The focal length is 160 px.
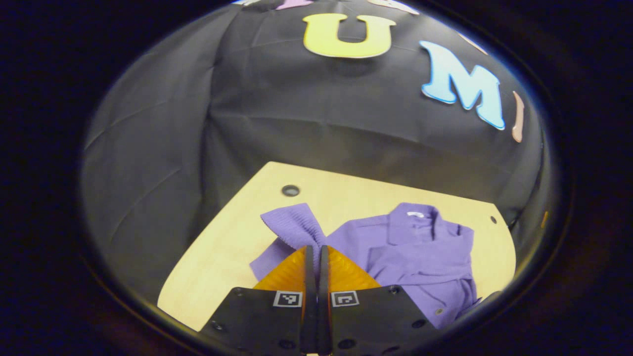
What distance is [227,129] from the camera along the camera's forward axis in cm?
68.6

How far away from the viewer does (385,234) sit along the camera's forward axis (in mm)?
322

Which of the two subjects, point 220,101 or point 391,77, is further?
point 220,101

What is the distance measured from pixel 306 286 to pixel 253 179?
490mm

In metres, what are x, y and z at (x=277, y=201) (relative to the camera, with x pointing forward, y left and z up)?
(0.422, 0.107, -0.062)

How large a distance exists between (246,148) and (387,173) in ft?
2.136

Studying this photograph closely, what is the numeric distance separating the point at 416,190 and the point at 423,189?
2.04 inches

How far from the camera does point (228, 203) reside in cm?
39.9

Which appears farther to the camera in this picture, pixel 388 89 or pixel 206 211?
pixel 206 211

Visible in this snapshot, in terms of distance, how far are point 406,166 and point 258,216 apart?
520 millimetres

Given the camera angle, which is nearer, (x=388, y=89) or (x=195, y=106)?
(x=388, y=89)

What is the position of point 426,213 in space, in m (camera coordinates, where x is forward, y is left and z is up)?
(0.391, -0.340, -0.113)

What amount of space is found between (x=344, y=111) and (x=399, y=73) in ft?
0.801

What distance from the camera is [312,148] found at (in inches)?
23.00

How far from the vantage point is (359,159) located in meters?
0.551

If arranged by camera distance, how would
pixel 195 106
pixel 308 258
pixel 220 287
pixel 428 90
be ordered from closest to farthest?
1. pixel 308 258
2. pixel 220 287
3. pixel 428 90
4. pixel 195 106

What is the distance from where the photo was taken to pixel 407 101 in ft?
1.201

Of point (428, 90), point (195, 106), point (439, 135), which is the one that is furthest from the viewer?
point (195, 106)

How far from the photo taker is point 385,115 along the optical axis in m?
0.427

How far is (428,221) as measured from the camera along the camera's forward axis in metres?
0.367

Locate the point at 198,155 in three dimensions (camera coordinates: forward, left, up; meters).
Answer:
(0.724, 0.683, 0.169)

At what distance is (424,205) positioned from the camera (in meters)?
0.406

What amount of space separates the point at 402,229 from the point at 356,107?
428mm
